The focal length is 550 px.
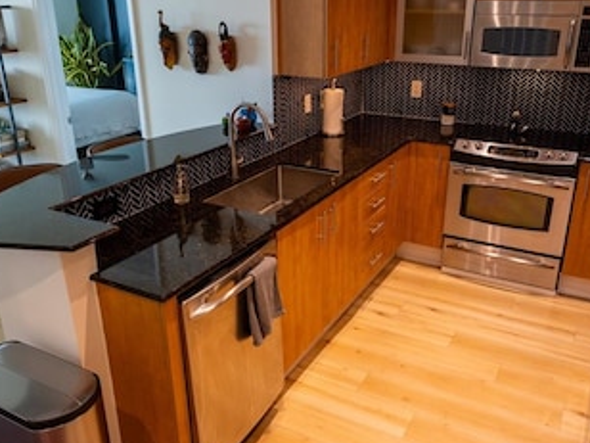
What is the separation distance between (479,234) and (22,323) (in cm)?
272

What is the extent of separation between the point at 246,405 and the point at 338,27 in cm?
212

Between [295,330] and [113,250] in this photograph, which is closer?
[113,250]

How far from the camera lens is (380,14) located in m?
3.62

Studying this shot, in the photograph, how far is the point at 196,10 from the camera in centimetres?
351

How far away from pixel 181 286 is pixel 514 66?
2.69 m

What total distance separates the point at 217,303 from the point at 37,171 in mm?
1619

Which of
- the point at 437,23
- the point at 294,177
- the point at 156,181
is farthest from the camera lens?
the point at 437,23

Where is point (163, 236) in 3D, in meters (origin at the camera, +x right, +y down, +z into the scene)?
(-0.53, 0.06, 2.23)

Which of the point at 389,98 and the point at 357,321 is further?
the point at 389,98

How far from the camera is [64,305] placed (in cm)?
191

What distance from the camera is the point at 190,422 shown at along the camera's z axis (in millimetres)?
2050

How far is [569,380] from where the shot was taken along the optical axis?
109 inches

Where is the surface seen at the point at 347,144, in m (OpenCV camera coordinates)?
(0.34, -0.50, 3.51)

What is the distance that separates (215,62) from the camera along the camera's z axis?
357 cm

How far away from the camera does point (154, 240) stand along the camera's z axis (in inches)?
86.5

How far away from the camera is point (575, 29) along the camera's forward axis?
317cm

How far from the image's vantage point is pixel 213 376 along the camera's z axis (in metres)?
2.07

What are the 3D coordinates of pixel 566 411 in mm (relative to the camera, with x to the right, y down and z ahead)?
(1283, 892, 2581)

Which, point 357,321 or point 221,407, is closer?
point 221,407

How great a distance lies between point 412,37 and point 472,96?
62cm

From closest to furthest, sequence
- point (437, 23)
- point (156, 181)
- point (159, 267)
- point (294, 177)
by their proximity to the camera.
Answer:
point (159, 267)
point (156, 181)
point (294, 177)
point (437, 23)

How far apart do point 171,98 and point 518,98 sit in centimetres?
245
